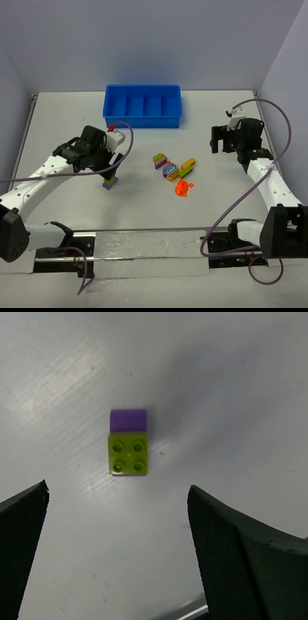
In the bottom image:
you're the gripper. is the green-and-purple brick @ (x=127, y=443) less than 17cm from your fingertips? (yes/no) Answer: Yes
